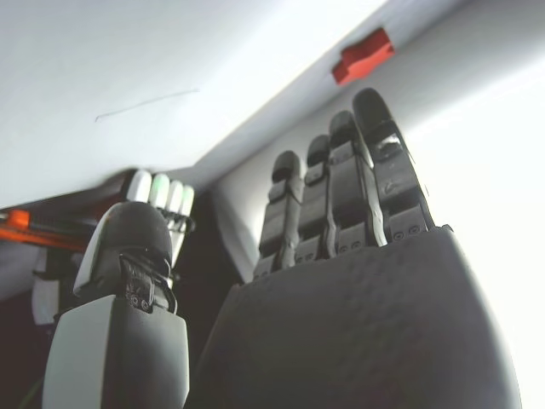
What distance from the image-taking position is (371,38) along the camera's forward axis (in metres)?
0.264
